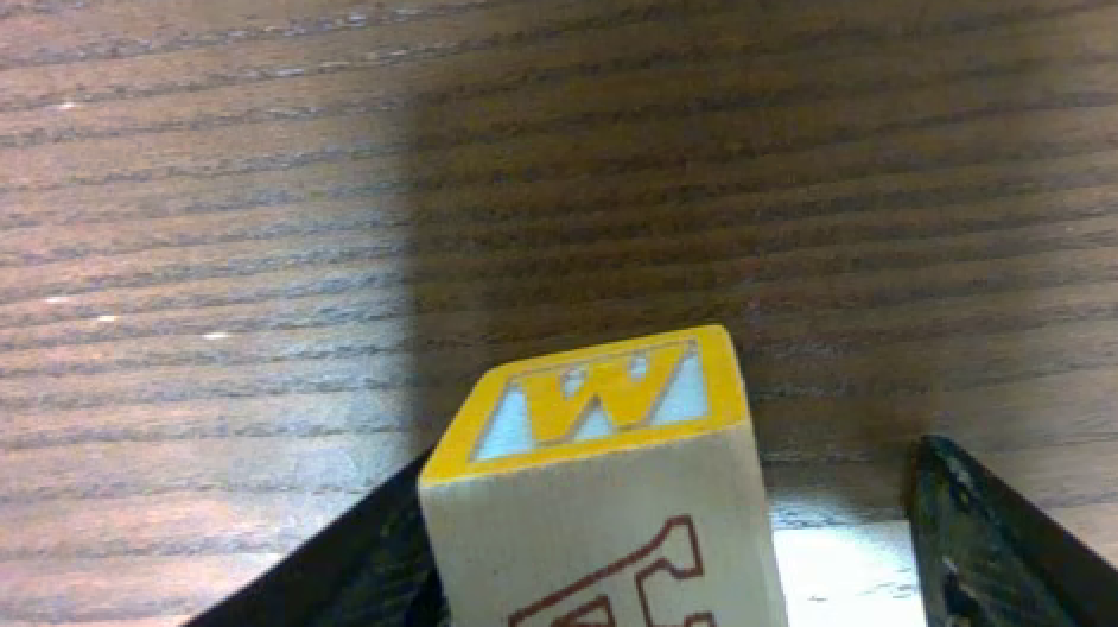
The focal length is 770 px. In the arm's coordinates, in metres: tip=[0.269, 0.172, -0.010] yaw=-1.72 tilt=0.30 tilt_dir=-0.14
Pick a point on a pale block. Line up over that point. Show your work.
Pale block: pixel (592, 480)
Going straight down, the gripper lands at: (674, 509)
Gap right in the picture ~ -0.006 m
Gap up in the picture ~ 0.016 m
Picture right, in the arm's axes = (cos(yaw), sin(yaw)) = (cos(-1.72), sin(-1.72)) = (-0.149, -0.989)
Picture up, in the arm's axes = (-sin(yaw), cos(yaw)) = (0.989, -0.149)
Move = gap right * picture right + gap up * picture up = -0.006 * (-0.149, -0.989) + 0.016 * (0.989, -0.149) = (0.017, 0.004) m
New position = tip + move = (0.269, 0.172) + (0.017, 0.004) = (0.286, 0.176) m
Distance to move = sqrt(0.017**2 + 0.004**2) = 0.017 m
Lined up before the move (within 0.02 m)? 0.017 < 0.02, so yes
